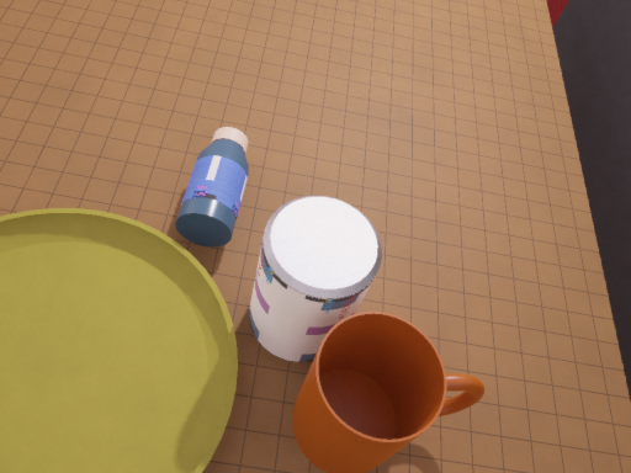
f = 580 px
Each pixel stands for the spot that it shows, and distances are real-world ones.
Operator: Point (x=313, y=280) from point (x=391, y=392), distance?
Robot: 12.2 cm.
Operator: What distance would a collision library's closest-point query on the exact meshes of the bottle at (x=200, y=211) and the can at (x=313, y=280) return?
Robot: 4.0 cm.
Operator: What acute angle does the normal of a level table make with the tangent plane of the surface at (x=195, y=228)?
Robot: 0 deg.
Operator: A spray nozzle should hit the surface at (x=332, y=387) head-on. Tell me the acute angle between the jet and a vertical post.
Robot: 0 deg.
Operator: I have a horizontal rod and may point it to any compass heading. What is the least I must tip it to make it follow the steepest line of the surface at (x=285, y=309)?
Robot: 90 deg.
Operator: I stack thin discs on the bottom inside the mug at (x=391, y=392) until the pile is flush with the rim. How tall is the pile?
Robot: 9.0 cm.
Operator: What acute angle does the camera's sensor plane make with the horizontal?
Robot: 35 deg.
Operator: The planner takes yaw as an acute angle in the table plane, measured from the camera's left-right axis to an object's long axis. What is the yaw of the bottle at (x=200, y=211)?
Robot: 82 deg.
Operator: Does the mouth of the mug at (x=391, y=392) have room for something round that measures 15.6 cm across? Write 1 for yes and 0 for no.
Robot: 0
